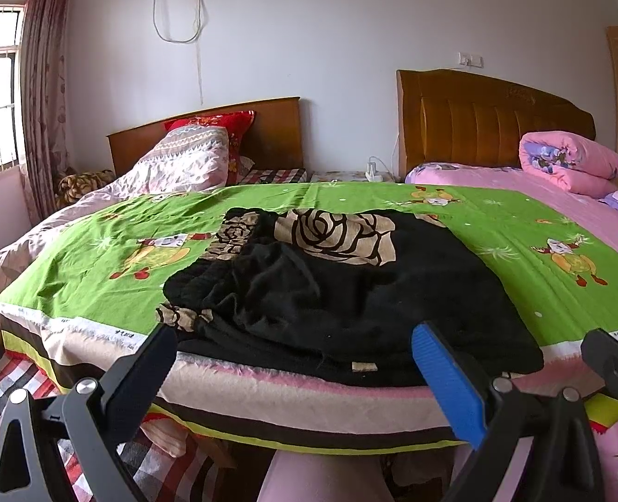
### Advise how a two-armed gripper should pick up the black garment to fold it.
Pinch both ends, lift gently

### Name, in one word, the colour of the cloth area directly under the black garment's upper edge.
Green

### Nearer to camera: point (x=170, y=229), or point (x=257, y=89)?
point (x=170, y=229)

### At what distance from the camera does point (x=499, y=146) appear (centimeters)? A rough figure will do. Leave out the unit.
141

### Tell me the distance from the camera to the green cartoon sheet at (x=524, y=237). Use centimeters. A rough figure will do. Leave out the unit.
35

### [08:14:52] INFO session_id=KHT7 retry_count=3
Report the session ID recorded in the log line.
The session ID is KHT7.

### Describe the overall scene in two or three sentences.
A black garment with tan rose patterns lies on a green cartoon-print cloth in a bedroom. Behind it are two wooden headboards against a pale wall, with pillows on the left and rolled pink bedding on the right. Dark gripper parts, one with a blue pad, are visible in the foreground.

